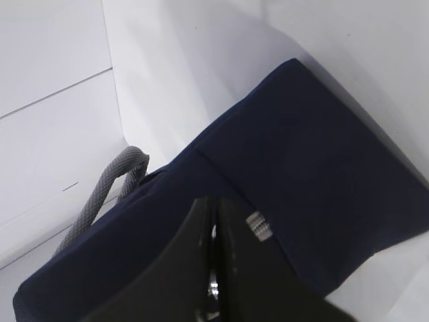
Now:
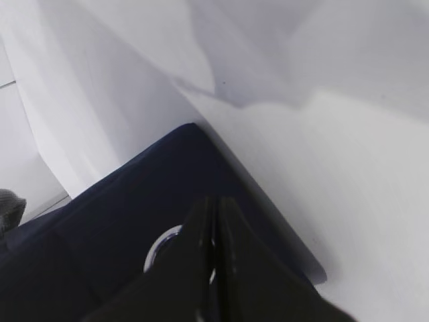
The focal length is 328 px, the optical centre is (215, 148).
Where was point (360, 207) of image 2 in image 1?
out of view
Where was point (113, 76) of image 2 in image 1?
[224, 43]
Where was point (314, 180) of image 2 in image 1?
out of view
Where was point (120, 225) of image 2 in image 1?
[256, 156]
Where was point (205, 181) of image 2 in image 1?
[325, 126]
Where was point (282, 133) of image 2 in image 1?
[410, 76]
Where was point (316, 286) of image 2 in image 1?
[424, 237]
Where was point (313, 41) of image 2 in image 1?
out of view
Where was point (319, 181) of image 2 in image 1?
out of view
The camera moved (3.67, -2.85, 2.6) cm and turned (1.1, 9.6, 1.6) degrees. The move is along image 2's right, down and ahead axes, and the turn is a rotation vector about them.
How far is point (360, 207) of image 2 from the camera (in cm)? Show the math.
Same point in image 1: out of view, so can't triangulate
Depth by eye ≈ 15.0 cm
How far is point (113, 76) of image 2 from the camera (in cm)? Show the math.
Same point in image 1: (224, 43)
Lens distortion: small
Without the rotation = (224, 43) rotated by (-1.1, -9.6, -1.6) degrees = (166, 49)
Shift in x = 166 − 113 = 53 px
Pixels from centre = 166 − 215 = -49 px
Depth = (focal length × move right − pixels from centre × move ahead) ÷ shift = (328 × 3.67 − (-49) × 2.6) ÷ 53 = (1203.76 − (-127.4)) ÷ 53 = 1331.16 ÷ 53 = 25.1 cm
